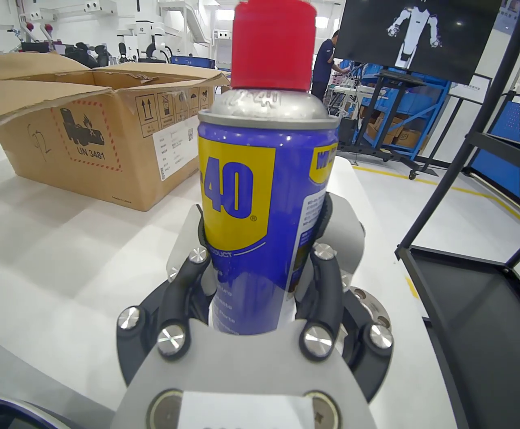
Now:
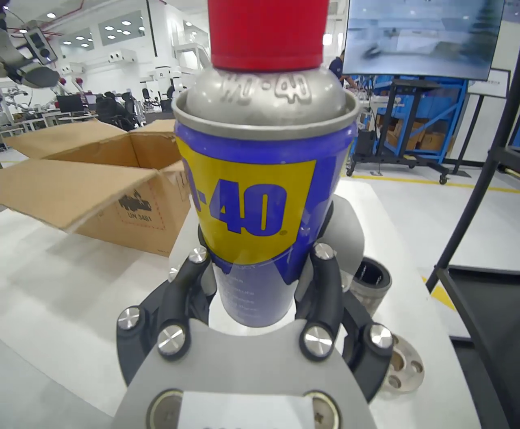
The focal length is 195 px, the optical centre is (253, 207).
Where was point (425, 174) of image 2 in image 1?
[396, 168]
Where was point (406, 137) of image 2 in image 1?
[385, 130]
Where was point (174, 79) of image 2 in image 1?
[156, 36]
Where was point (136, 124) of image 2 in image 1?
hidden
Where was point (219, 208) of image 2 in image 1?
moved
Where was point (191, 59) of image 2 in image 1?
[178, 19]
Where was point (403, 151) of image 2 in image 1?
[380, 144]
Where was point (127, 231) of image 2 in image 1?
[77, 172]
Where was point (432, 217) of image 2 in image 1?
[398, 208]
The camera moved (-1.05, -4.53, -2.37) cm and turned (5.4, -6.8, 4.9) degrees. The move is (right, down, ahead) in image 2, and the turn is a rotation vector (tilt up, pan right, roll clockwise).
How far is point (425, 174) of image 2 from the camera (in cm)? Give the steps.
In image 1: (396, 168)
Lens distortion: too large to triangulate
Estimated depth ≈ 223.2 cm
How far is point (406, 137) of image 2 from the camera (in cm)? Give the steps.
In image 1: (385, 130)
Lens distortion: too large to triangulate
Estimated depth ≈ 224.5 cm
